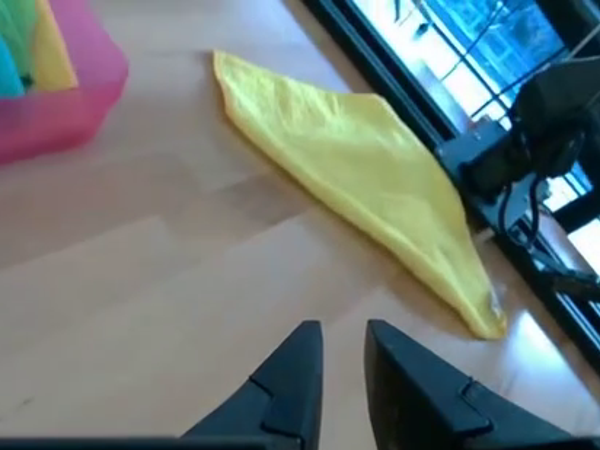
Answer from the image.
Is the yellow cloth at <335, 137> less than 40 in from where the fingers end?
yes
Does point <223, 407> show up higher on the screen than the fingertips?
no
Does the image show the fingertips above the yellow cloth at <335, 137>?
no
